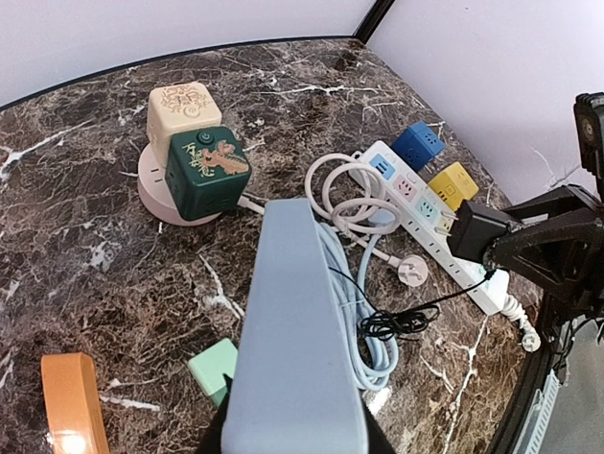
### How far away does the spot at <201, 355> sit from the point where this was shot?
The scene depth at the spot at <201, 355> is 233 millimeters.

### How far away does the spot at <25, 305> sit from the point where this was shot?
The scene depth at the spot at <25, 305> is 205 millimeters.

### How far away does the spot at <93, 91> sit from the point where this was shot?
The scene depth at the spot at <93, 91> is 333 millimeters.

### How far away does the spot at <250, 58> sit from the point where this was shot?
The scene depth at the spot at <250, 58> is 488 millimeters.

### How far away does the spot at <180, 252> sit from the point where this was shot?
The scene depth at the spot at <180, 252> is 292 millimeters.

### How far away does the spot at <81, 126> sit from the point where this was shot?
The scene depth at the spot at <81, 126> is 305 millimeters.

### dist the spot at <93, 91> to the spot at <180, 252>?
Straight-line distance, the spot at <93, 91> to the spot at <180, 252>: 249 millimeters.

